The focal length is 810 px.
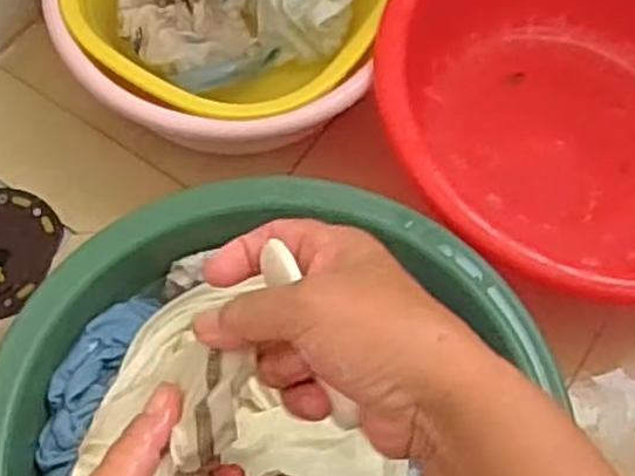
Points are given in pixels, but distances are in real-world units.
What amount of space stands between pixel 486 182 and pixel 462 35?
0.149 metres

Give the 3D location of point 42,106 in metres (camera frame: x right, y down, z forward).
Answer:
(-0.263, -0.126, 0.764)

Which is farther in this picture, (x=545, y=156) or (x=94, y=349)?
(x=545, y=156)

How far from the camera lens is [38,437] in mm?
536

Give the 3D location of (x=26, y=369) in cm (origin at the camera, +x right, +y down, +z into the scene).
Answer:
(-19.2, 8.7, 52.3)

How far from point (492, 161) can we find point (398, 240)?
0.226m

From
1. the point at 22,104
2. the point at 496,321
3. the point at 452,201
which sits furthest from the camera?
the point at 22,104

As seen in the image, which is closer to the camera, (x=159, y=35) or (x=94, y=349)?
(x=94, y=349)

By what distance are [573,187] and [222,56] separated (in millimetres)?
344

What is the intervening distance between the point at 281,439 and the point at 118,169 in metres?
0.347

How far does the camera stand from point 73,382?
55.2 cm

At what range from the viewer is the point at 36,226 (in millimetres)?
716

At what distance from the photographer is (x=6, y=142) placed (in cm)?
74.5

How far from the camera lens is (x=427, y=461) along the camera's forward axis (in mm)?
300

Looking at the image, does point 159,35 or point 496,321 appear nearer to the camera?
point 496,321

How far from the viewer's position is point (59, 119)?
2.495 ft

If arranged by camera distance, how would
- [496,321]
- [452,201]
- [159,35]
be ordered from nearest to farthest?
[496,321], [452,201], [159,35]

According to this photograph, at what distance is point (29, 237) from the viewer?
712mm

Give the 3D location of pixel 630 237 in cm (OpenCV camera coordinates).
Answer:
(28.3, 0.0, 74.4)

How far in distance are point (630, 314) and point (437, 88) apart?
268 mm

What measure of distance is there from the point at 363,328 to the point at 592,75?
0.598 meters

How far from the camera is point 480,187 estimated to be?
75.3cm

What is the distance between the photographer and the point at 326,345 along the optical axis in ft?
0.975
